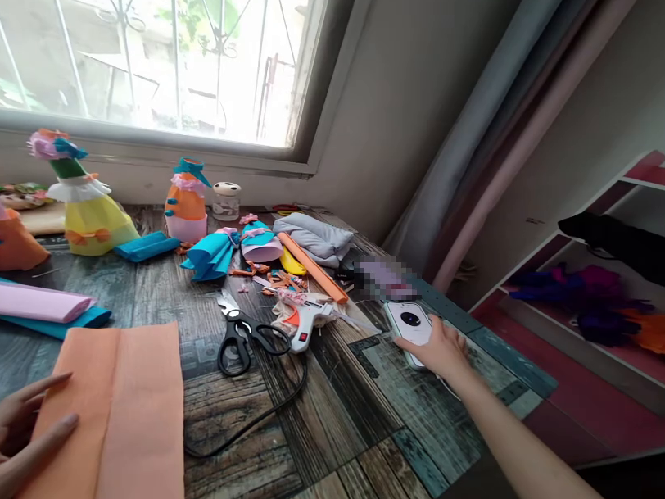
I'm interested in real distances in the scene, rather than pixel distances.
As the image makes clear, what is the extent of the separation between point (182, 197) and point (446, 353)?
57.6 cm

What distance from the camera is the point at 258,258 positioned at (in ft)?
1.761

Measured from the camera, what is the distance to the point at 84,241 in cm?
41.9

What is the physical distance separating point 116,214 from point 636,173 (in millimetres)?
1210

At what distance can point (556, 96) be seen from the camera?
676 millimetres

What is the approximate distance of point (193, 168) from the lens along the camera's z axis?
0.461 metres

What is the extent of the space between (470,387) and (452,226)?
0.743 metres

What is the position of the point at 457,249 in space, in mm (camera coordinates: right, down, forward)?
(455, -3, 956)

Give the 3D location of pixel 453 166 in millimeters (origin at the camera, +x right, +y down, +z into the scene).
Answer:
(377, -350, 807)

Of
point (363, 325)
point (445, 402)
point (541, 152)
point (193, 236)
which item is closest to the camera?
point (445, 402)

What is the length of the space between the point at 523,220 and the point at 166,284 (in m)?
1.301

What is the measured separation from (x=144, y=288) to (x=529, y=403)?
0.632m

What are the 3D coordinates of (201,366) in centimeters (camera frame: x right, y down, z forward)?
(-16.7, 19.5, 32.6)

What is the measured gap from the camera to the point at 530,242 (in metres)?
1.102

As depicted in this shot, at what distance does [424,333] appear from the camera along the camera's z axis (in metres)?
0.450

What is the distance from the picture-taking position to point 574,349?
1016mm

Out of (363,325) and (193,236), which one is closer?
(363,325)

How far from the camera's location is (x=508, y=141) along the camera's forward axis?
2.476 feet

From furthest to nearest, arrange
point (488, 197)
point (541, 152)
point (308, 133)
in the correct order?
point (541, 152)
point (488, 197)
point (308, 133)

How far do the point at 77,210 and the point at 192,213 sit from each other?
172mm

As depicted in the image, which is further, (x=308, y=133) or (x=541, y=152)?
(x=541, y=152)

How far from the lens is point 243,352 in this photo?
0.343m

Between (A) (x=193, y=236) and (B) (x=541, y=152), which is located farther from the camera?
(B) (x=541, y=152)
